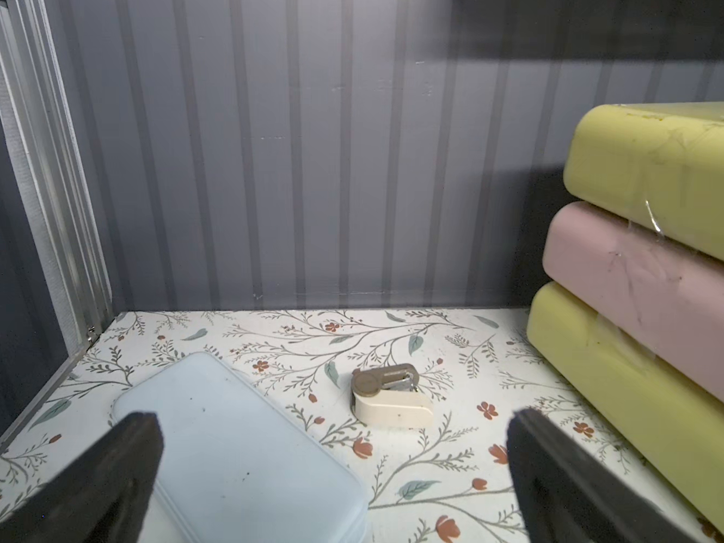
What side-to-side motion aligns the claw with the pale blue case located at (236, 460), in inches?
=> 2.4 in to the left
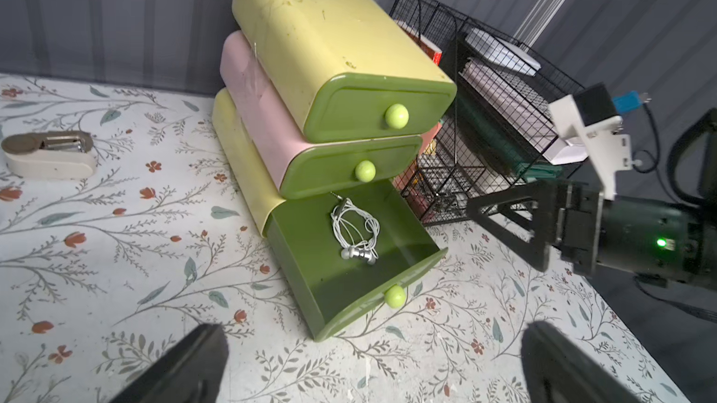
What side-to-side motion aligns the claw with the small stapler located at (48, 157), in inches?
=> 12.4 in to the left
